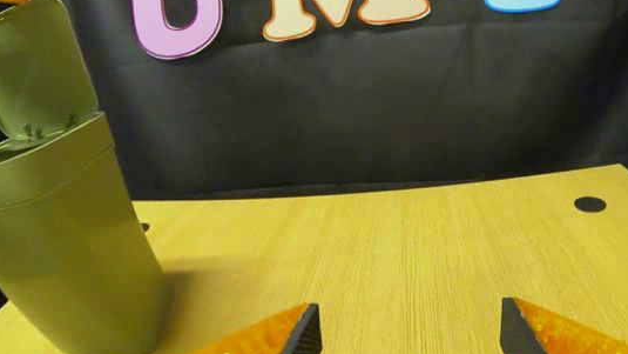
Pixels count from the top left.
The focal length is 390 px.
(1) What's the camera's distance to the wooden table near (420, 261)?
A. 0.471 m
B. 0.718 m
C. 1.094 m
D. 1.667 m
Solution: A
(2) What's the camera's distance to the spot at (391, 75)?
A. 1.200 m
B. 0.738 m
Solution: B
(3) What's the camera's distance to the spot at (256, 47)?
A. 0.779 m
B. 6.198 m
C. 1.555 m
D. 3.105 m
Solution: A
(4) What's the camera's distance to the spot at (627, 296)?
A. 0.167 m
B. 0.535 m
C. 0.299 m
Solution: C
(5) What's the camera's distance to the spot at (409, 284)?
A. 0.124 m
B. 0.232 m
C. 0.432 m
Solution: C
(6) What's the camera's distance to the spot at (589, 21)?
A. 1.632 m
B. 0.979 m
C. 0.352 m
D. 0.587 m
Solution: D
